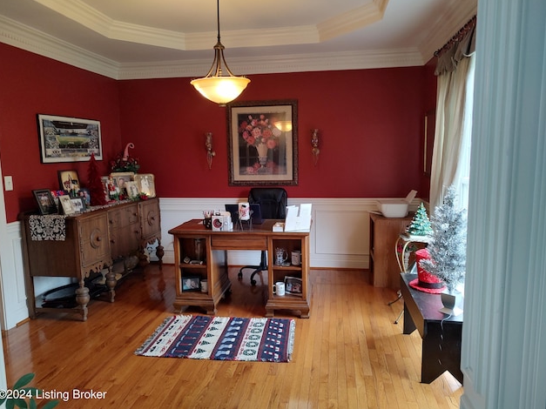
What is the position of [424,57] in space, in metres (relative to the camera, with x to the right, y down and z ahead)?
(1.78, -1.72, 4.28)

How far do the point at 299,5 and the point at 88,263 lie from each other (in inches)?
125

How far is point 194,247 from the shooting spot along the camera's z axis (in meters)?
3.59

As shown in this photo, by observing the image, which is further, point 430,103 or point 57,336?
point 430,103

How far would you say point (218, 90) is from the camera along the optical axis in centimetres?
290

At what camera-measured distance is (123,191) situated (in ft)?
14.7

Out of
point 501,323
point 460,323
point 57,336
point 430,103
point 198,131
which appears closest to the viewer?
point 501,323

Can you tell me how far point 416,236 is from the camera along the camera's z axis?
3533 millimetres

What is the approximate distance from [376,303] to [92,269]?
2871mm

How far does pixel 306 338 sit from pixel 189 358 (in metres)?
0.96

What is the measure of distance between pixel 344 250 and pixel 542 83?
4309 mm

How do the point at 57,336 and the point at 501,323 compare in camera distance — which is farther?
the point at 57,336

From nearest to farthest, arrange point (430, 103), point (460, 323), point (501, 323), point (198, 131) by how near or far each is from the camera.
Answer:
point (501, 323) < point (460, 323) < point (430, 103) < point (198, 131)

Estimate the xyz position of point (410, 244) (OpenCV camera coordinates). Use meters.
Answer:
(1.48, 0.43, 3.91)

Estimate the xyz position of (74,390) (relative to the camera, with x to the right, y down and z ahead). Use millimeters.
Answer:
(-1325, 1241, 2444)

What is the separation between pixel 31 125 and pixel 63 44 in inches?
39.0

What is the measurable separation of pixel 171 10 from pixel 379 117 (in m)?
2.68

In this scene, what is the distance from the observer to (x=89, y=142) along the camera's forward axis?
4.37m

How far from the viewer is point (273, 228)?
3.43m

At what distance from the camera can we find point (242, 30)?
4.10 meters

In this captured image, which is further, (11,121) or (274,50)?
(274,50)

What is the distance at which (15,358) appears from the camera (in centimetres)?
283

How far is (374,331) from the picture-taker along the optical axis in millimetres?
3151
